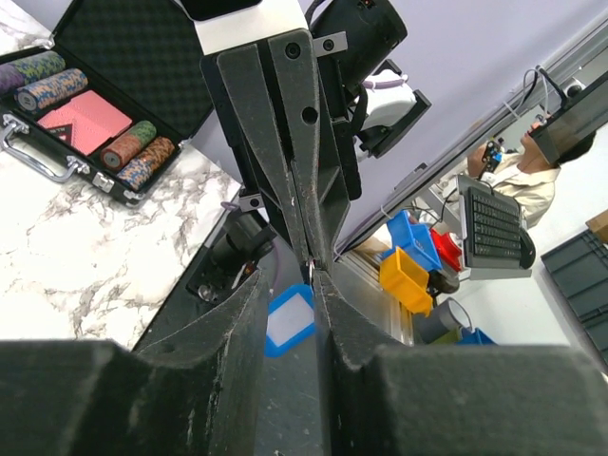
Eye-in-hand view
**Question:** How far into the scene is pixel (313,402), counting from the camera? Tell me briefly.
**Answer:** Roughly 0.637 meters.

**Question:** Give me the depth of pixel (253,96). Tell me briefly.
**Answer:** Approximately 0.187 meters.

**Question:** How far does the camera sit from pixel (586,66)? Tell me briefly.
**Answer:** Roughly 0.658 meters from the viewpoint.

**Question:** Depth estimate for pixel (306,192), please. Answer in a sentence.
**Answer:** It's 0.174 meters away.

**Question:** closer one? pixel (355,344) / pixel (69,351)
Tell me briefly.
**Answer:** Pixel (69,351).

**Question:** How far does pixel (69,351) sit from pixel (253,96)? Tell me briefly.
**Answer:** Just about 0.173 meters.

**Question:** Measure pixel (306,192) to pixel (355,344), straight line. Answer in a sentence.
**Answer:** It's about 0.107 meters.

